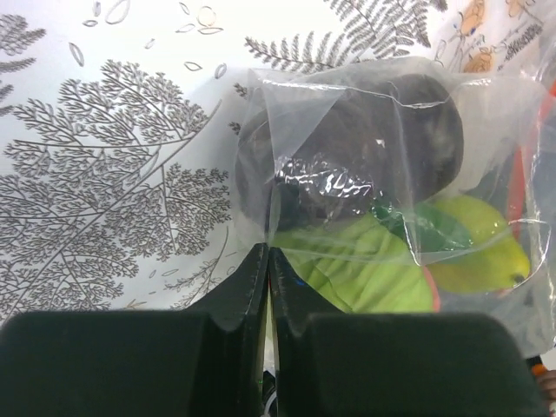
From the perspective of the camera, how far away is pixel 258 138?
161 mm

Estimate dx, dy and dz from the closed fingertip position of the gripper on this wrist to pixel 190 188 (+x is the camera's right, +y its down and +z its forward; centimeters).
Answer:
(-3.9, -2.9, 2.1)

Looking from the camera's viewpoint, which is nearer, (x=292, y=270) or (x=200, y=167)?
(x=292, y=270)

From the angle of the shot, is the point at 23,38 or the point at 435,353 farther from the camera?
the point at 23,38

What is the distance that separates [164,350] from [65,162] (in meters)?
0.133

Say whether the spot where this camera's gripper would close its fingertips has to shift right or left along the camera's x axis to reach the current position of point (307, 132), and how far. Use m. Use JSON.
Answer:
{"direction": "right", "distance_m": 0.019}

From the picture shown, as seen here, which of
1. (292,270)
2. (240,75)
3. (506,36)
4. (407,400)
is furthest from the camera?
(506,36)

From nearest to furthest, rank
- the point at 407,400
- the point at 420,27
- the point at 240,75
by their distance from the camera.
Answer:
the point at 407,400
the point at 240,75
the point at 420,27

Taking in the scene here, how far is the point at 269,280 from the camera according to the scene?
109mm

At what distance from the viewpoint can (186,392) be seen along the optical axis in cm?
2.9

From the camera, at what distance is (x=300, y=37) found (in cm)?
15.5

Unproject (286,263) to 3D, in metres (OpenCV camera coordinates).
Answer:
(0.005, 0.018, 0.118)

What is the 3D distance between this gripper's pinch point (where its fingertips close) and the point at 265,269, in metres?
0.037

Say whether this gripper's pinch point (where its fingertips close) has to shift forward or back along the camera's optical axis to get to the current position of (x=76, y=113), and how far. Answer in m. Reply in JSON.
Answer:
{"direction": "back", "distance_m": 0.020}

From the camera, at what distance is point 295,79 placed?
162 millimetres

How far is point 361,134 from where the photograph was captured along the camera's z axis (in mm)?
170

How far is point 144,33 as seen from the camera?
12.5cm

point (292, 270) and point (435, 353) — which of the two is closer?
point (435, 353)

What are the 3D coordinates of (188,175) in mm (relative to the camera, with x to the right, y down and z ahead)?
(-40, -17, 166)

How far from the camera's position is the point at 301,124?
0.159 metres

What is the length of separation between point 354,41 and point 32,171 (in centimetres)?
15.6

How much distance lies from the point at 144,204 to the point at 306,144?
82mm

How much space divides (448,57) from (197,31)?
156mm

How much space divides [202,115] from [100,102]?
4.2 centimetres

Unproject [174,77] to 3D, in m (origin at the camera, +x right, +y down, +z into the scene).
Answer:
(-0.040, -0.055, 0.139)

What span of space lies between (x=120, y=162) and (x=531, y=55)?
0.283 meters

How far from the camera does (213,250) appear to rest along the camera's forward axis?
0.200 m
